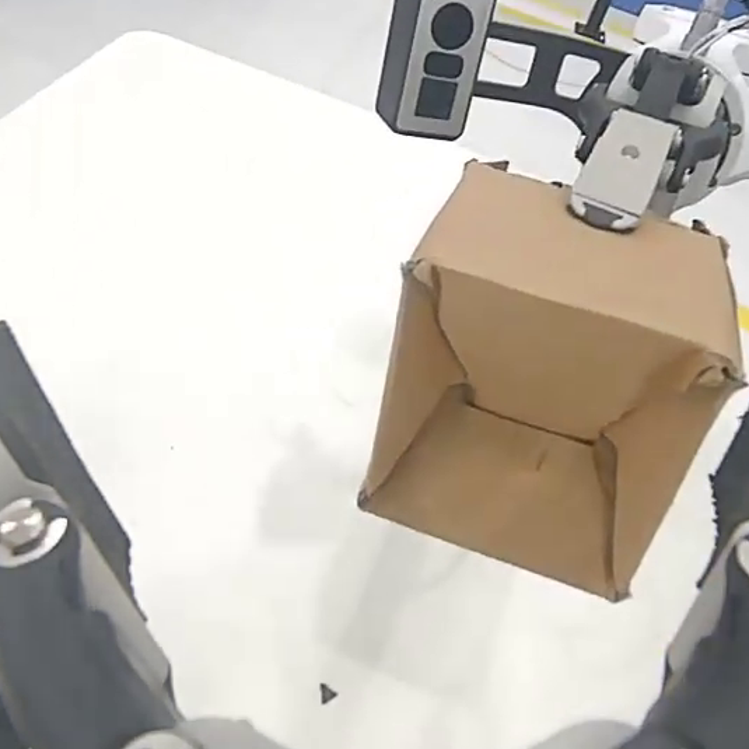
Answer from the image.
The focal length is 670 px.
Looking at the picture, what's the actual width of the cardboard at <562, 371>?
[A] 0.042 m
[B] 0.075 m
[B] 0.075 m
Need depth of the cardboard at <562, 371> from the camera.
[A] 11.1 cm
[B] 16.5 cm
[B] 16.5 cm
